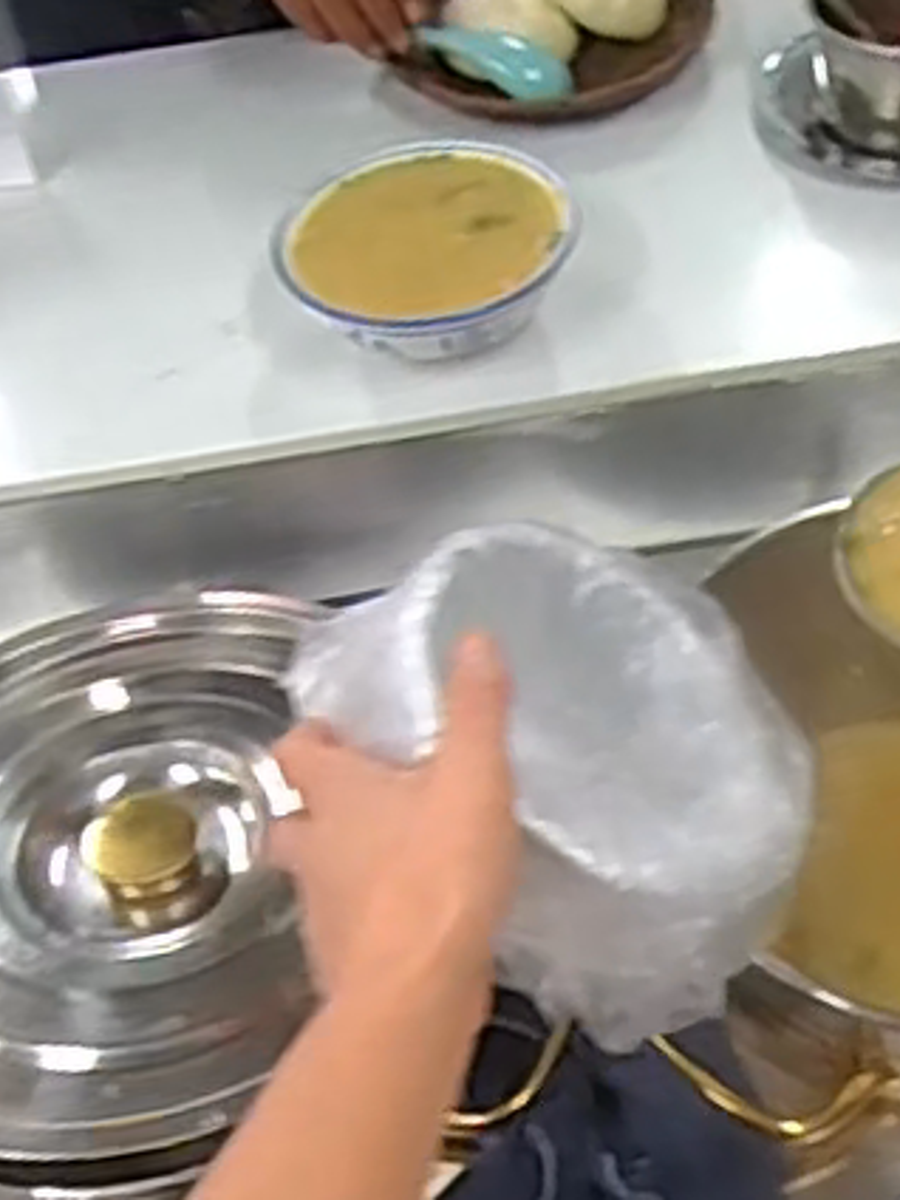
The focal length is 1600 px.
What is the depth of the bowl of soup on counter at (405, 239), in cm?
88.6
